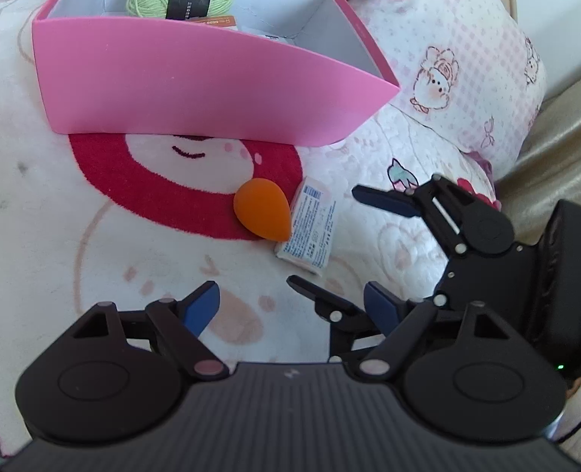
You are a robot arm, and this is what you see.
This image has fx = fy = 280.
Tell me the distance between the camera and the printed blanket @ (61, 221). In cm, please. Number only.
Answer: 14.1
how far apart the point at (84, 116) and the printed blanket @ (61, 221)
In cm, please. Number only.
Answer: 7.9
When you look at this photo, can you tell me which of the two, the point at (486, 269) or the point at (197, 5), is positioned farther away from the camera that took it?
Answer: point at (197, 5)
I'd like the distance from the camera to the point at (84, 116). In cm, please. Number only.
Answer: 15.1
